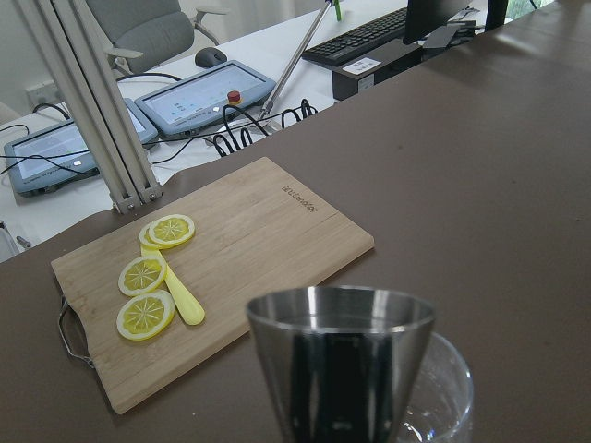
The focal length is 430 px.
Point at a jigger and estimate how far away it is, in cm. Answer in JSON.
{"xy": [342, 370], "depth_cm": 17.6}
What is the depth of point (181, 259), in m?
0.52
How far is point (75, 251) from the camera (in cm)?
54.8
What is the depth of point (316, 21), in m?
1.25
